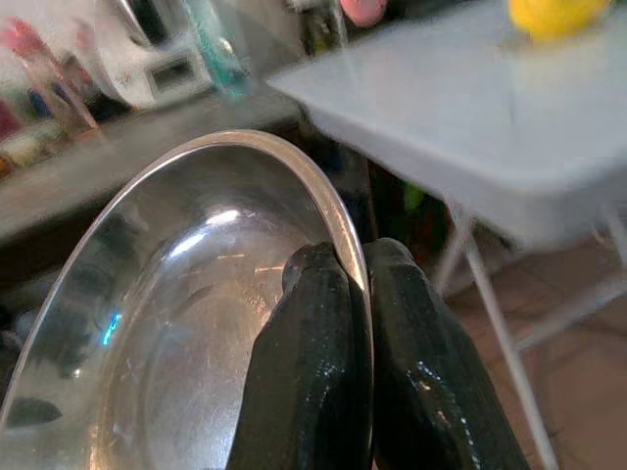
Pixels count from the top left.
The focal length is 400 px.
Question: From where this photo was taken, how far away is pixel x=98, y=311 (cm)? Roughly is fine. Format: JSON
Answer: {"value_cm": 18}

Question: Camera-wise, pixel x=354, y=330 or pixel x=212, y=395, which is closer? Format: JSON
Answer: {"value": "pixel x=354, y=330"}

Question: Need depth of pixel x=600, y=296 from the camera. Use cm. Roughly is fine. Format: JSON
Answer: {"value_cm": 86}

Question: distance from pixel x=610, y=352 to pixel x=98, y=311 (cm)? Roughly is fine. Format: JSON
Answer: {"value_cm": 104}

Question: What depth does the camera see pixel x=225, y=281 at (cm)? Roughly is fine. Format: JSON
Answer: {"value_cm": 16}

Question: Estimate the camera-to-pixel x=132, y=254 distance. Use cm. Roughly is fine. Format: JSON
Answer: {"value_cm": 18}

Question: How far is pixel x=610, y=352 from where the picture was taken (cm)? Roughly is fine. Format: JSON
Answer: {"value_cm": 87}

